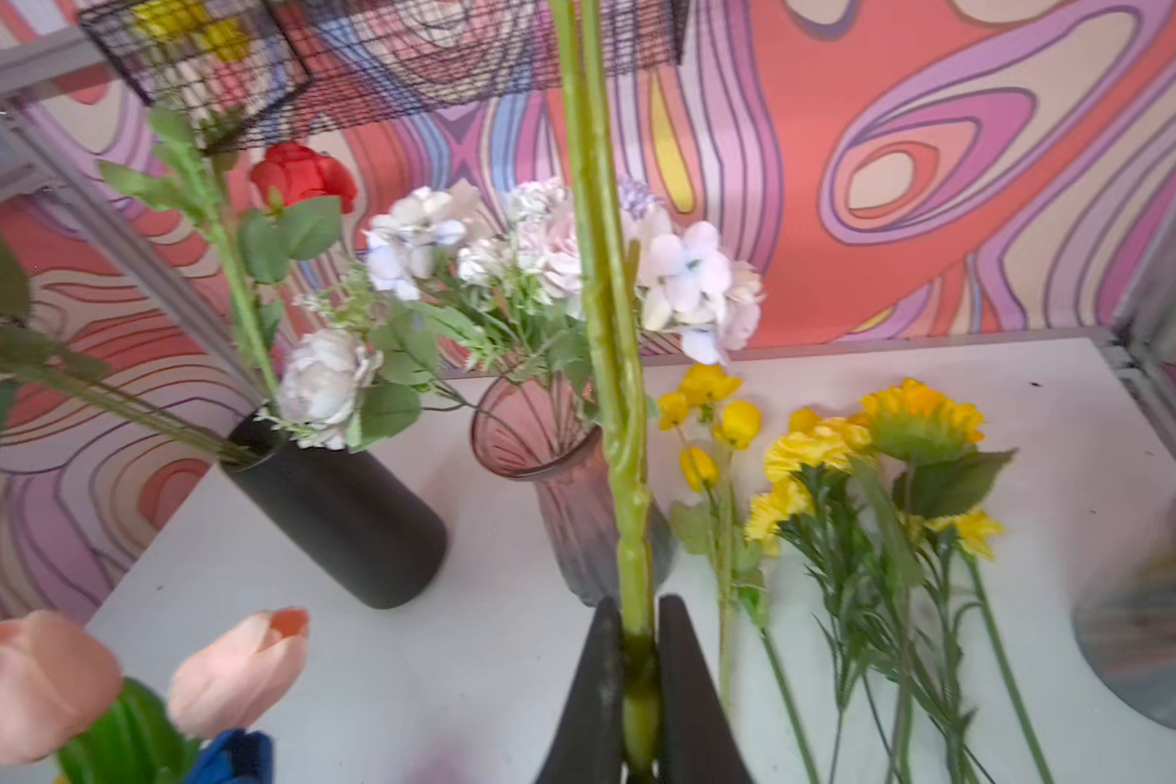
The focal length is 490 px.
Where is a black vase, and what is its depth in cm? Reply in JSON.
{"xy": [374, 536], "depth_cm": 45.0}
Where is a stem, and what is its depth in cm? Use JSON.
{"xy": [1011, 685], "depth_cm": 34.0}
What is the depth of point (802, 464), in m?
0.414
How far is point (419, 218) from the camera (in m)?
0.302
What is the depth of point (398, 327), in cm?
31.1
